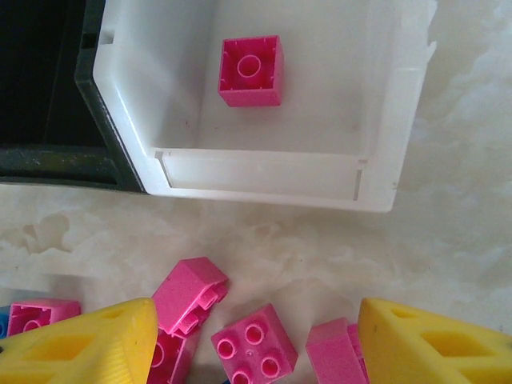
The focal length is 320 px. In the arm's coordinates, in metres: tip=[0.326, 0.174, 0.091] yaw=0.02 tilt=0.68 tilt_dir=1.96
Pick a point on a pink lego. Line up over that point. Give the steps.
Pink lego: pixel (251, 75)
Spot straight below the gripper: (298, 286)
Offset right in the picture ~ -0.018 m
Offset up in the picture ~ 0.109 m
Picture right, in the arm's axes = (cos(yaw), sin(yaw)) = (cos(0.02), sin(0.02)) = (1.000, 0.020)
Picture up, in the arm's axes = (-sin(yaw), cos(yaw)) = (-0.020, 1.000)
Move = offset right * picture right + offset up * picture up = -0.018 * (1.000, 0.020) + 0.109 * (-0.020, 1.000) = (-0.020, 0.109) m
Goal = tip + move = (0.326, 0.174) + (-0.020, 0.109) = (0.306, 0.283) m
Length of the move = sqrt((-0.020)**2 + 0.109**2) = 0.111 m
Lined up already (within 0.02 m)? 0.111 >= 0.02, so no
